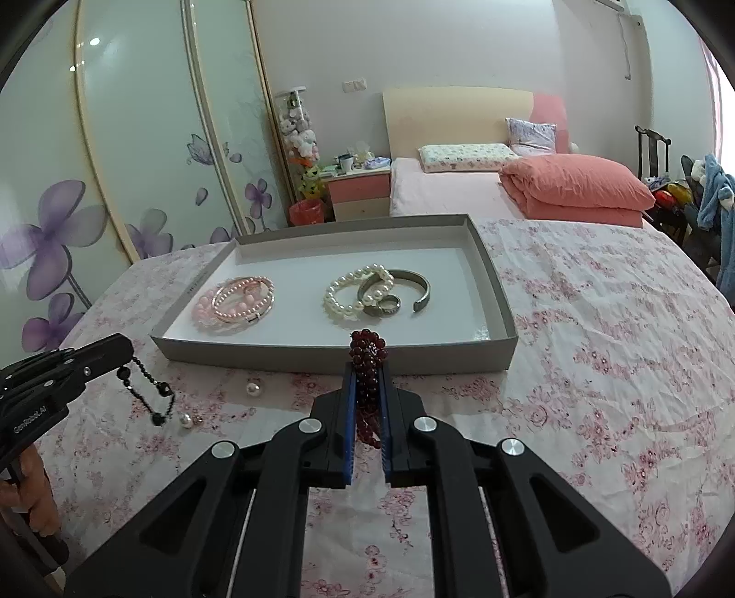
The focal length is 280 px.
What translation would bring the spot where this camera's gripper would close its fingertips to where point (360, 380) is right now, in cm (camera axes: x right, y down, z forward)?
(-0.4, -0.4, -1.9)

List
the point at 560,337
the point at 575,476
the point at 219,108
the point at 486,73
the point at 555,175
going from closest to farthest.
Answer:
the point at 575,476, the point at 560,337, the point at 555,175, the point at 219,108, the point at 486,73

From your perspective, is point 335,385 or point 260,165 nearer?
point 335,385

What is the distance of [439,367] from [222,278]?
299 mm

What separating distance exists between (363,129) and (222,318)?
2.101m

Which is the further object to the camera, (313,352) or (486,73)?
(486,73)

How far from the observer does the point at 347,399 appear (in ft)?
0.300

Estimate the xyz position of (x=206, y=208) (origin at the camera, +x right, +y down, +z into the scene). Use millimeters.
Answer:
(-846, -474, 1262)

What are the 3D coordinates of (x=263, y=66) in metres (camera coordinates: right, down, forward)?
(-0.815, -1.832, 1.558)

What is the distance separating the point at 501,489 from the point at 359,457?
0.376ft

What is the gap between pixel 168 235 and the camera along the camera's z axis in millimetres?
1008

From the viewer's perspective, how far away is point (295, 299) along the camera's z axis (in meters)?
0.288

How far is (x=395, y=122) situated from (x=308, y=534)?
2205 mm

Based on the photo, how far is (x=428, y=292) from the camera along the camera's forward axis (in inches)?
9.73

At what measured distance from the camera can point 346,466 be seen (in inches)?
2.55

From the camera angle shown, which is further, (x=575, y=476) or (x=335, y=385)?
(x=335, y=385)

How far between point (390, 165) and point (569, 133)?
1599 mm

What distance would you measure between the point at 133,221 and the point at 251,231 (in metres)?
0.902

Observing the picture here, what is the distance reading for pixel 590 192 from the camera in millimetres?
811

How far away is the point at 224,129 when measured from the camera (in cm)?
130.0

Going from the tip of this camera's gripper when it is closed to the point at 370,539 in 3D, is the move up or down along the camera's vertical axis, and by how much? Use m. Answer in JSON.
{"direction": "down", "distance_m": 0.092}

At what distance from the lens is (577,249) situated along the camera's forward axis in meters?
0.287

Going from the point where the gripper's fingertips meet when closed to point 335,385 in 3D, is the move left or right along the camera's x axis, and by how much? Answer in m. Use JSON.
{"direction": "left", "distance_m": 0.024}

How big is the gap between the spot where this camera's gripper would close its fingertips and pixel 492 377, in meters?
0.102

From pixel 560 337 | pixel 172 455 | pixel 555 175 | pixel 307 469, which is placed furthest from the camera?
pixel 555 175

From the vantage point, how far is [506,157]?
1.470m

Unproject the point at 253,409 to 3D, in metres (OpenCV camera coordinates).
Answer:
(-0.086, 0.083, 0.189)
